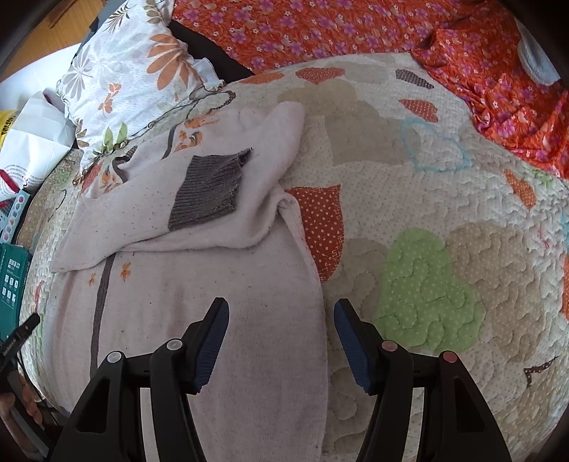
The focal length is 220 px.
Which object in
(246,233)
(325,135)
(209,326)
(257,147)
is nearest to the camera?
(209,326)

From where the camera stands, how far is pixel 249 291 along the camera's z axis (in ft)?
0.481

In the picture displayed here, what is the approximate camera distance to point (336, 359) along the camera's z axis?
0.383ft

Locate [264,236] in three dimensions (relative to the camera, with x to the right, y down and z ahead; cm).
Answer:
(-1.2, -0.6, 15.9)

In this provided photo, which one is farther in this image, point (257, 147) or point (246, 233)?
point (257, 147)

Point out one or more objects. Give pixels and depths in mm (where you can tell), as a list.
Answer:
- sweater (172, 296): 157 mm
- orange flowered cloth (320, 28)
- bedspread (444, 213): 148 mm
- grey ribbed cuff (206, 192): 187 mm

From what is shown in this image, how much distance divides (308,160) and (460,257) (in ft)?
0.545

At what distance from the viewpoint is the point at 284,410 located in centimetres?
10.2

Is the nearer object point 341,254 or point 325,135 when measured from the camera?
point 341,254

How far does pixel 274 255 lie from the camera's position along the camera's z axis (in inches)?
6.10

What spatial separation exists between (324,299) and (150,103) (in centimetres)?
48.7

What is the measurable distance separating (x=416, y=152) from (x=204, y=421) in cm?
30.5

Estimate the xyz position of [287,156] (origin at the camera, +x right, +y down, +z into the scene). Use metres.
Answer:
(0.006, -0.079, 0.183)

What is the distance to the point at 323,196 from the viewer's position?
0.181m

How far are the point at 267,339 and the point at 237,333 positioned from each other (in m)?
0.022

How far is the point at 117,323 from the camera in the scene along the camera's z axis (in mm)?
155

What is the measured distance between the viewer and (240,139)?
0.219m

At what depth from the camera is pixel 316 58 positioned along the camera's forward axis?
0.356 m
